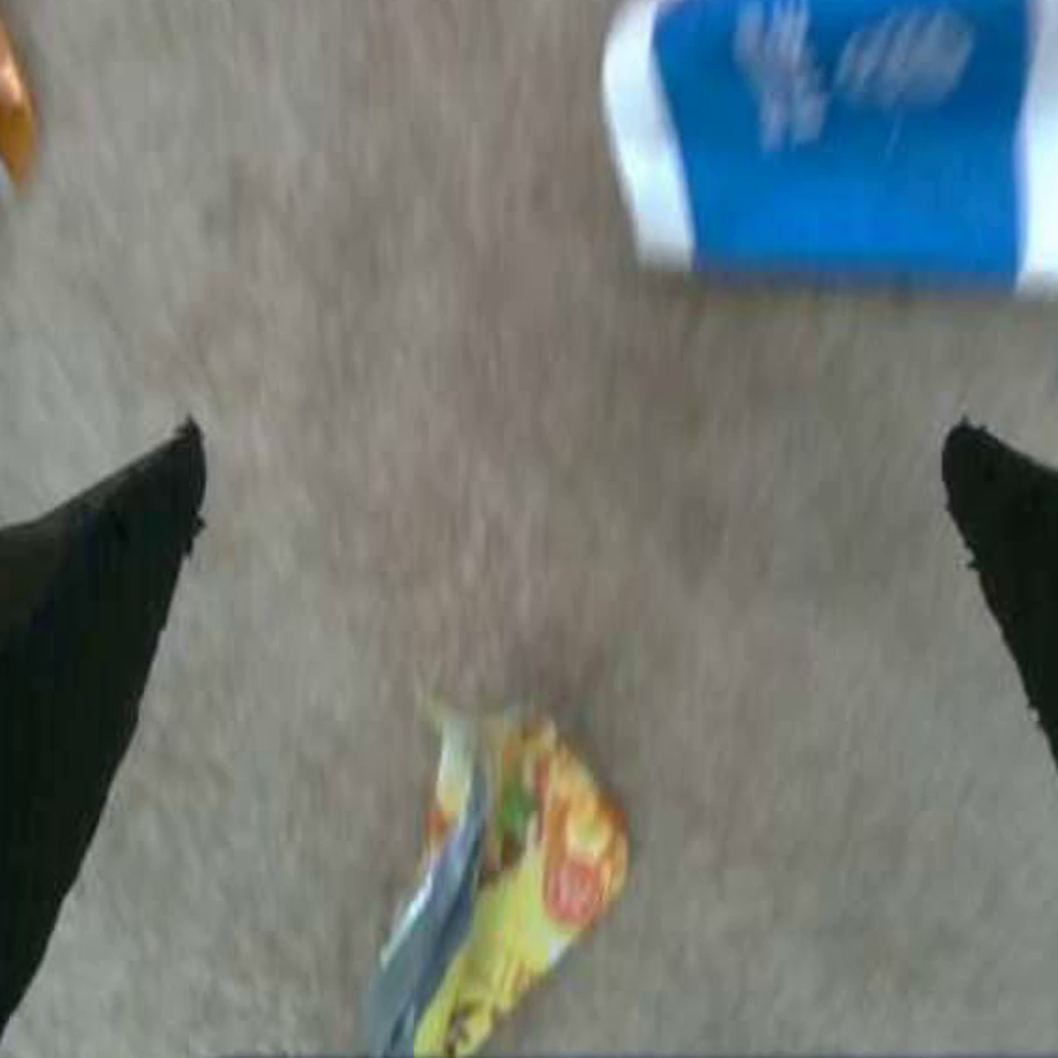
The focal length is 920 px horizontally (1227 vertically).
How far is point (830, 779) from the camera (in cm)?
22.6
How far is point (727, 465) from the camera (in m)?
0.241
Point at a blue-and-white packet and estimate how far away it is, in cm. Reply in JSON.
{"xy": [897, 130], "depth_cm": 19.6}
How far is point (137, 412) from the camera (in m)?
0.293
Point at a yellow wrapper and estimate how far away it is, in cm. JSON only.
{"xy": [504, 879], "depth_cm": 22.7}
